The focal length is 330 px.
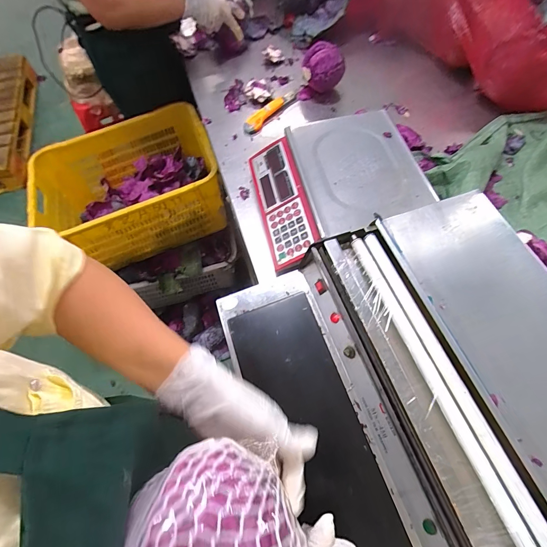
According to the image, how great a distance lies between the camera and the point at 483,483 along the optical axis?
0.326m

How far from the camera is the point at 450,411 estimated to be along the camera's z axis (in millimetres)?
354

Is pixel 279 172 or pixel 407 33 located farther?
pixel 407 33

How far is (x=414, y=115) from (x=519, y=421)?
0.929m

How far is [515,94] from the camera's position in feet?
2.632

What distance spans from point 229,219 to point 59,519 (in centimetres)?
114.0

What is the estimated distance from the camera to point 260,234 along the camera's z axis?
2.090ft

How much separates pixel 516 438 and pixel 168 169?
1.297 metres

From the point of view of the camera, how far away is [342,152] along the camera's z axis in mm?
623

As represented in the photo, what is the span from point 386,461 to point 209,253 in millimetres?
1031

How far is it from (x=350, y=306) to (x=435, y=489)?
20.2 cm

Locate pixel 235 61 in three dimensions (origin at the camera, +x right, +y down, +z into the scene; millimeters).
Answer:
(-123, -679, 1053)

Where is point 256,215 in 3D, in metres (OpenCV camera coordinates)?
(-0.035, -0.120, 0.680)

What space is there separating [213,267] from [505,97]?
1013 mm

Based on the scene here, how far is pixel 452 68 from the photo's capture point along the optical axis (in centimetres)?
91.4

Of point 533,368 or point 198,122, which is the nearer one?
point 533,368

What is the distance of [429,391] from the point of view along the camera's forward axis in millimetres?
365

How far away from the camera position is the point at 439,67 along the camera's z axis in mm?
939

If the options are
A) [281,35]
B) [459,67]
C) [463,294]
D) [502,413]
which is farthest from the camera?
[281,35]

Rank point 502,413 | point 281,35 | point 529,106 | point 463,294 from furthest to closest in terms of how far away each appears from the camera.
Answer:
1. point 281,35
2. point 529,106
3. point 463,294
4. point 502,413

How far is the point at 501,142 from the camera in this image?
2.447 ft

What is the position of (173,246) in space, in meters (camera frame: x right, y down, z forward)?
(-0.378, -0.101, 1.246)

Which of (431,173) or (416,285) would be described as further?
(431,173)
